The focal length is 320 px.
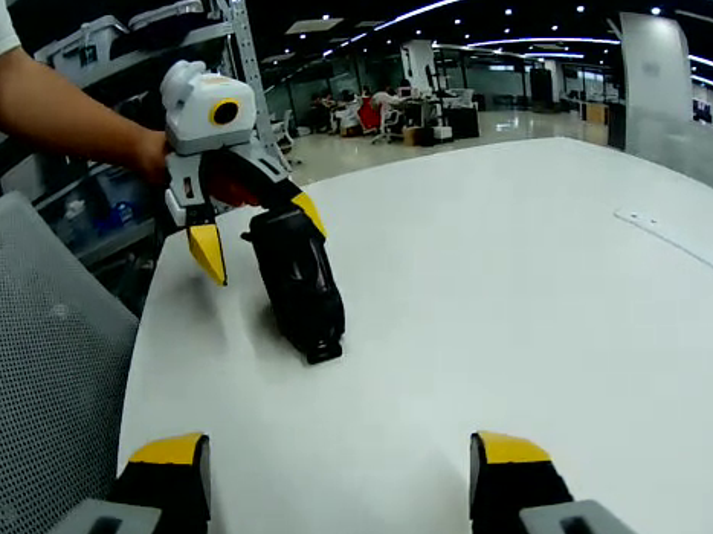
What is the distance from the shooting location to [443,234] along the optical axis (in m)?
0.344

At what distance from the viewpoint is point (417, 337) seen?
21.3cm

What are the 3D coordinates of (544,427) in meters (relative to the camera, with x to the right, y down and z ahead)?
(0.101, 0.083, 0.135)

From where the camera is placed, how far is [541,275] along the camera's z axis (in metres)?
0.251

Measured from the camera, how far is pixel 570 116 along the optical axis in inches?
179.23

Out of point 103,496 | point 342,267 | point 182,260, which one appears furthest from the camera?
point 182,260

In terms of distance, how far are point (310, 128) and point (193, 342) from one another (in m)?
6.123

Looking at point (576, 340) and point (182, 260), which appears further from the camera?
point (182, 260)

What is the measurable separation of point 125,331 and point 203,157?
0.626ft

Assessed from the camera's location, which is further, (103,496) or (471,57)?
(471,57)

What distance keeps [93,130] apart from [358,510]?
40.7cm

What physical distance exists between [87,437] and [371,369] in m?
0.213

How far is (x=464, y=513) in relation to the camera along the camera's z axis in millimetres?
107

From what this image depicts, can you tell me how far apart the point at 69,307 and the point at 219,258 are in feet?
0.503

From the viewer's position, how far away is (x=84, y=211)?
2.836 ft

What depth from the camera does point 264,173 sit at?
0.267 metres

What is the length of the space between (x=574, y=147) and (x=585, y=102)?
5.696 meters

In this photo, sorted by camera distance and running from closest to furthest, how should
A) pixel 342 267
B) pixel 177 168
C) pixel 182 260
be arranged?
pixel 177 168 < pixel 342 267 < pixel 182 260

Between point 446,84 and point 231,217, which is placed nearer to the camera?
point 231,217

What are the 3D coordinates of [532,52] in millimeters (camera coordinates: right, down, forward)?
(3510, -4291, 4650)

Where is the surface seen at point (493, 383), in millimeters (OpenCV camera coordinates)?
(81, 67, 168)

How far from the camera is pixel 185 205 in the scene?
23.6cm

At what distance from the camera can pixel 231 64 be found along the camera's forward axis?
1.181 meters
